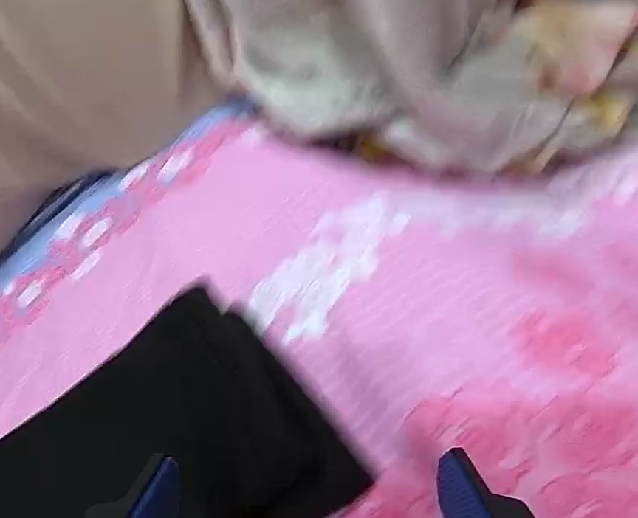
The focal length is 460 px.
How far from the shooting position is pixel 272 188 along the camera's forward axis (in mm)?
305

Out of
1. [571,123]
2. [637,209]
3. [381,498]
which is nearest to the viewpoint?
[381,498]

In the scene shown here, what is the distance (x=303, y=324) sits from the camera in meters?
0.189

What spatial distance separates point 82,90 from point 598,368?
0.471 metres

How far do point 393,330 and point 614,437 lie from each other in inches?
3.45

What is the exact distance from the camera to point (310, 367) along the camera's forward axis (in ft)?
0.557

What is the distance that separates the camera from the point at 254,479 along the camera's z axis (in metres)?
0.129

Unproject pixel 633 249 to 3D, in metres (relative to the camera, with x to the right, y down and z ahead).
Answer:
(0.165, -0.012, 0.200)

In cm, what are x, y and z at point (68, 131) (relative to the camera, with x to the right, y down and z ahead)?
(-25.8, -14.4, 41.5)

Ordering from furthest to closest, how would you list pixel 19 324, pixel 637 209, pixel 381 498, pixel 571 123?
1. pixel 19 324
2. pixel 571 123
3. pixel 637 209
4. pixel 381 498

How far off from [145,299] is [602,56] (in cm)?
34.1

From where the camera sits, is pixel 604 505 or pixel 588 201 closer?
pixel 604 505

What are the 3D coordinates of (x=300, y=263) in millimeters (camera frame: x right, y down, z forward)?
(-9, 2, 224)

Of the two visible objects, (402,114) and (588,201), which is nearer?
(588,201)

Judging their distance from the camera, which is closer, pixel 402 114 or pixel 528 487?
pixel 528 487

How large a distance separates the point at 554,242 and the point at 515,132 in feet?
0.278

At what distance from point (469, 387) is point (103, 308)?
25.6 cm

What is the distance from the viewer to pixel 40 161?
0.426 metres

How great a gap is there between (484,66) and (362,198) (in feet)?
0.378

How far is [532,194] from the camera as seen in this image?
0.262 meters

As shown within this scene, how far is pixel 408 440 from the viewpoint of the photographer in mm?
128

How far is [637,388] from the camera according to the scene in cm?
11.0

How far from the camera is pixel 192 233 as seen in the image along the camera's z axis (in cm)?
30.8
